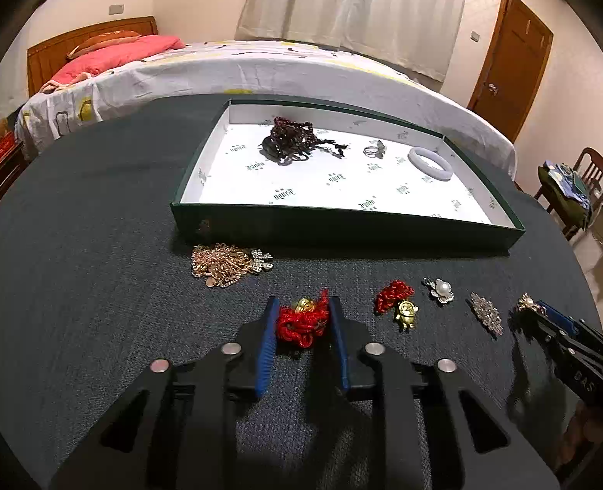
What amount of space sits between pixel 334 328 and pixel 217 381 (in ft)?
0.169

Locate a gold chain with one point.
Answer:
(223, 262)

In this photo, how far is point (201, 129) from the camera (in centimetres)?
25.8

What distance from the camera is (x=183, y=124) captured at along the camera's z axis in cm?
26.4

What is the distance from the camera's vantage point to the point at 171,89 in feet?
1.450

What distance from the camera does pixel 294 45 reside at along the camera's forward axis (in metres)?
1.123

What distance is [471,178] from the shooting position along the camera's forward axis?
0.257 meters

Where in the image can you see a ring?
[371,150]

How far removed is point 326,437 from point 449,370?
0.227 ft

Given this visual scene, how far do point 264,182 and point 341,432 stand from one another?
189mm

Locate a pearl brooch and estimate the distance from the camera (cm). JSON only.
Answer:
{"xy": [438, 290], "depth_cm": 14.6}

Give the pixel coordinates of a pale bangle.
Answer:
(431, 163)

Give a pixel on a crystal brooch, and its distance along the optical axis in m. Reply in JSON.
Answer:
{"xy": [486, 314], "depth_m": 0.136}

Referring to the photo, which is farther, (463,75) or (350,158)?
(463,75)

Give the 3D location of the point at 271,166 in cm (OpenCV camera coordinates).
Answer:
(-2.8, -7.4, 21.6)

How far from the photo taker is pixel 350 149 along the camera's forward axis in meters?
0.265

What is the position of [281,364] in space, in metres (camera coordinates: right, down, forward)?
(-0.010, 0.060, 0.110)

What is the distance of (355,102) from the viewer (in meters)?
0.466

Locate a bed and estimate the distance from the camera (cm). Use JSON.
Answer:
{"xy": [246, 69], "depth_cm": 43.4}

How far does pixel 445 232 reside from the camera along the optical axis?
0.159 meters

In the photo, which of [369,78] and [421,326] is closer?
[421,326]

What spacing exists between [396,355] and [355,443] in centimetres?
6.2

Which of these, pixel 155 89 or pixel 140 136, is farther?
pixel 155 89
